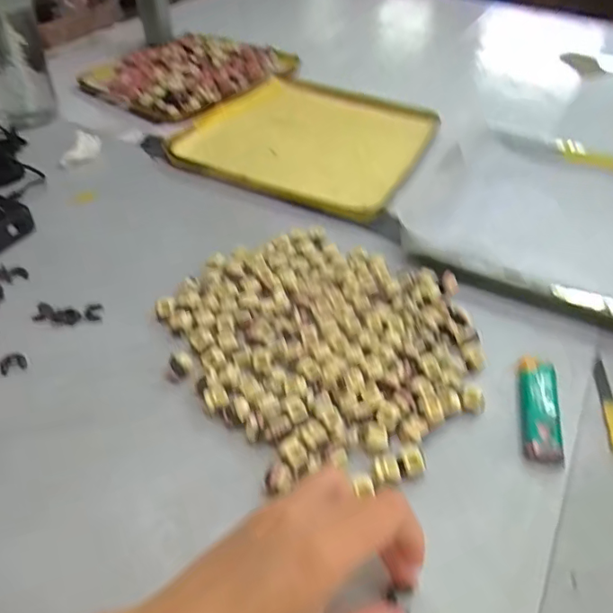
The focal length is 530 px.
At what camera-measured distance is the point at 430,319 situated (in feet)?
1.289

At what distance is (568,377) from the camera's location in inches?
14.73

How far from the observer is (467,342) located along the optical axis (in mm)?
381

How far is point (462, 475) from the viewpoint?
316 millimetres

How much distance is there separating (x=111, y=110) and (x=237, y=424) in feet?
1.538

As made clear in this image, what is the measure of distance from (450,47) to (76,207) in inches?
34.32

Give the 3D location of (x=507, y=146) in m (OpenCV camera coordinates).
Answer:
(0.218, -0.173, 0.580)

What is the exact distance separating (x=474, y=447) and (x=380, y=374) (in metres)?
0.073

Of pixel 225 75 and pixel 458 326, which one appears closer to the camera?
pixel 458 326

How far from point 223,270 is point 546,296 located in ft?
0.827

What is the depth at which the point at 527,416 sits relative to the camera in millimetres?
342

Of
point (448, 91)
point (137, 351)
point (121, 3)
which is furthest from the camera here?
point (448, 91)

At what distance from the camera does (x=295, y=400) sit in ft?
1.104

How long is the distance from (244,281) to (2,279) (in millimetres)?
190

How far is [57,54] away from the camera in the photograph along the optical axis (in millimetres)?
812

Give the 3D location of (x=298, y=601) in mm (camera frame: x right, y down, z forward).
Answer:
(-3, 113, 204)

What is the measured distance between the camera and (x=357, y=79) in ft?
3.471

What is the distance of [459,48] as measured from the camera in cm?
106.3

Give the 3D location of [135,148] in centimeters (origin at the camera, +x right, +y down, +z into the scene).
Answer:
(-18.8, -17.4, 58.8)

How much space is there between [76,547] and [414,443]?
19.7 centimetres

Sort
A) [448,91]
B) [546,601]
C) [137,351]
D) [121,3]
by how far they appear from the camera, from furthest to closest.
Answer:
[448,91]
[121,3]
[137,351]
[546,601]

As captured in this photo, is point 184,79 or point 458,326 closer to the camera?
point 458,326

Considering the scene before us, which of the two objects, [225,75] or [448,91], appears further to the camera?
[448,91]
